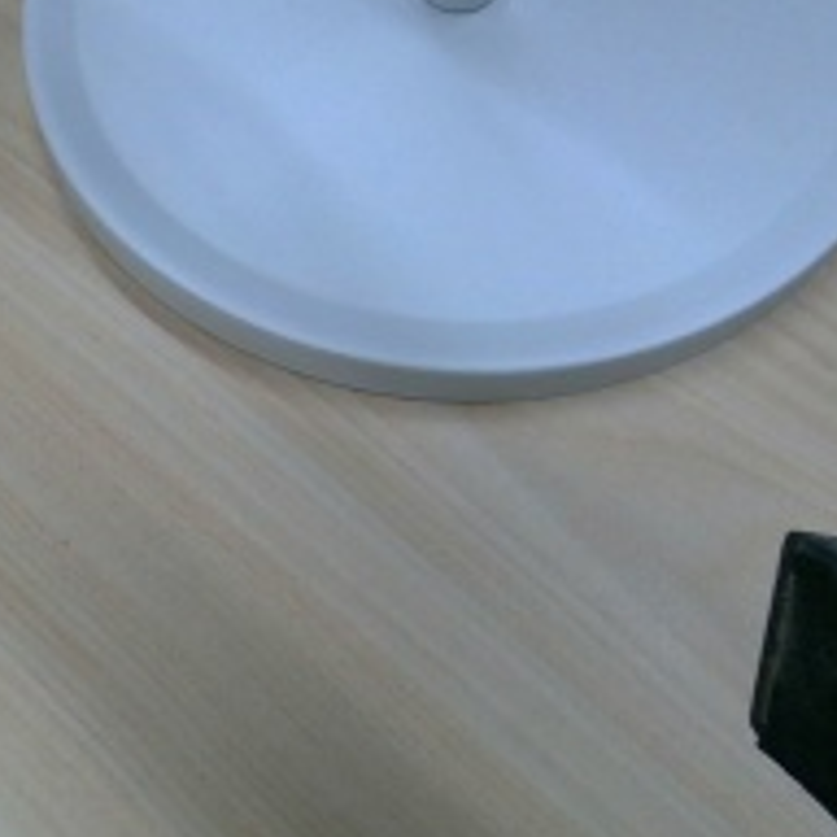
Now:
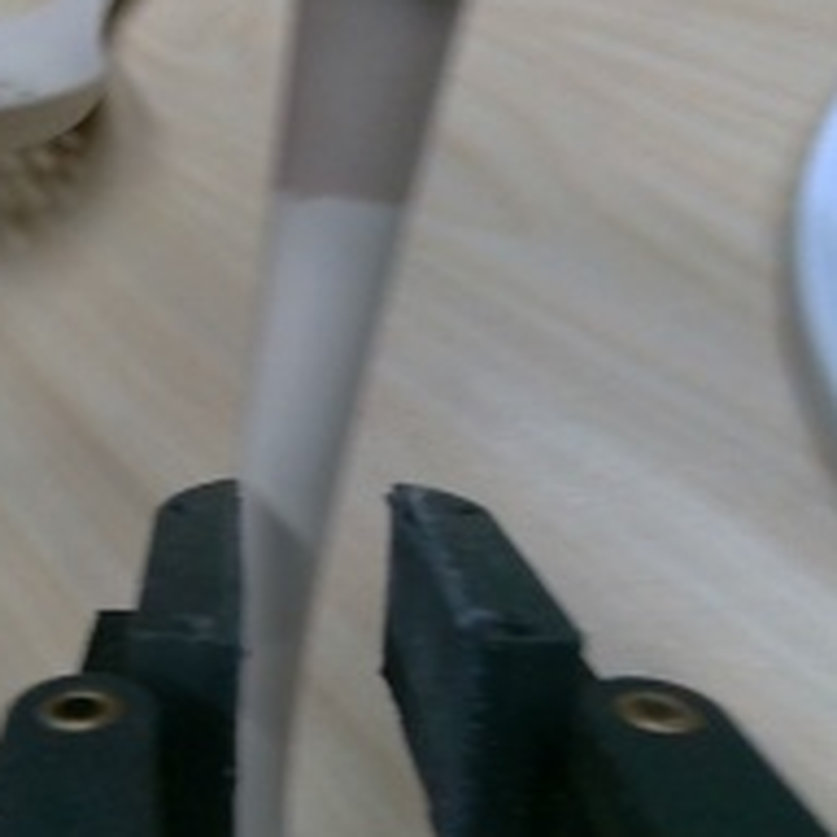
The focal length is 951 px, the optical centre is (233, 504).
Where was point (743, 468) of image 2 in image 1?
out of view
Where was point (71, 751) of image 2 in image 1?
on the gripper
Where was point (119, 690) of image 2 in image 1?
on the gripper
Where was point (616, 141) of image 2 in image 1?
out of view
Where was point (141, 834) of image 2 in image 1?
on the gripper
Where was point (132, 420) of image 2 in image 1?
out of view
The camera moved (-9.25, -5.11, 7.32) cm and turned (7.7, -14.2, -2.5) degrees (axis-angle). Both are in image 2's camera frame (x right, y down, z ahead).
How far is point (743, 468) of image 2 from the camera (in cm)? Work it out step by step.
In image 1: out of view, so can't triangulate
Estimated depth ≈ 17.4 cm
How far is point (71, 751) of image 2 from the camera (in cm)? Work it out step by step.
In image 1: it moves with the camera, so can't triangulate
Estimated depth ≈ 6.6 cm
